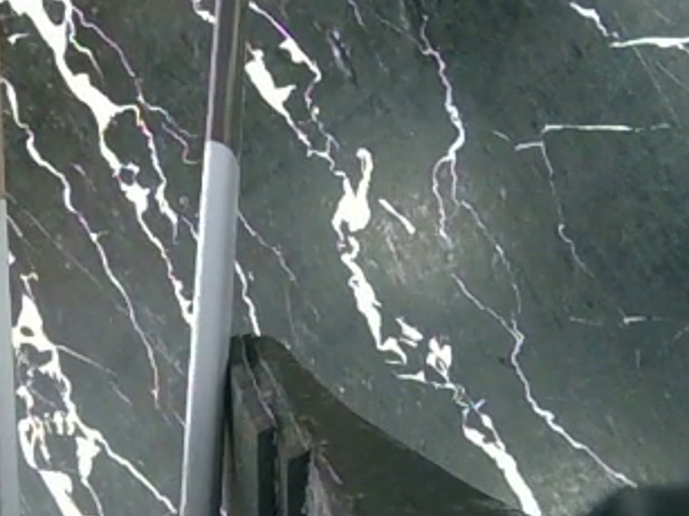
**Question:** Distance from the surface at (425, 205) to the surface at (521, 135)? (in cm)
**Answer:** 2.9 cm

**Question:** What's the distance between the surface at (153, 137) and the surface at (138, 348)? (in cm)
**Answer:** 7.1 cm

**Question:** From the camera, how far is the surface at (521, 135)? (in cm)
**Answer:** 20.7 cm

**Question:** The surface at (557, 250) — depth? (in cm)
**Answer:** 20.9 cm

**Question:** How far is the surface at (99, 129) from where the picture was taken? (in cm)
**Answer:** 29.1 cm

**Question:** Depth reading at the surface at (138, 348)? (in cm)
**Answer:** 30.7 cm

